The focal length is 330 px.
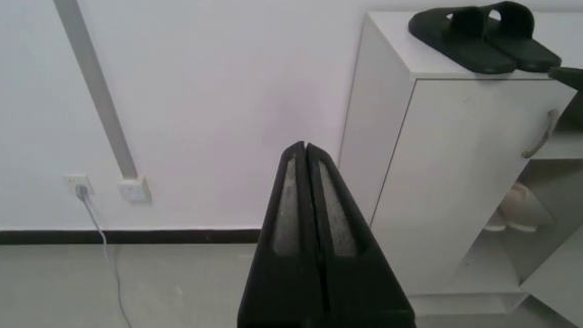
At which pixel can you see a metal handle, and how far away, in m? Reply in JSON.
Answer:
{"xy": [544, 136], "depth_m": 0.600}

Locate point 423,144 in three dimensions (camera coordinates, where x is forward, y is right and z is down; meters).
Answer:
(0.608, 0.236, -0.035)

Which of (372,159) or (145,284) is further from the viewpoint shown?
(145,284)

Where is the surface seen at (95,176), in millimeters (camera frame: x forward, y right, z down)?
(953, -584, 36)

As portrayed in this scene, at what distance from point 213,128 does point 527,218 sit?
0.915 metres

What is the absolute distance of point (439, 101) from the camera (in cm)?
55.0

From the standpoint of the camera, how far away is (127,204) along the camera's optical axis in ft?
3.407

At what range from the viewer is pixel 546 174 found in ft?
2.977

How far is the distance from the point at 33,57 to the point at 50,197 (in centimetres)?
46.4

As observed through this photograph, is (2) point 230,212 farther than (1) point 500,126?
Yes

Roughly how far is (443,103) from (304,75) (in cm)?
37.3

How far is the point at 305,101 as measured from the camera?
0.872 m

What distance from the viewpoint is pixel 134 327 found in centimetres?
98.0

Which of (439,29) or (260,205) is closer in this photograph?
(439,29)

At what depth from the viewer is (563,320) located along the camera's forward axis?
117.2cm

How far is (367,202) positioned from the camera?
754mm

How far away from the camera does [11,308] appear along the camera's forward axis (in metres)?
0.975

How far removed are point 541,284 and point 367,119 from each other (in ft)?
2.495
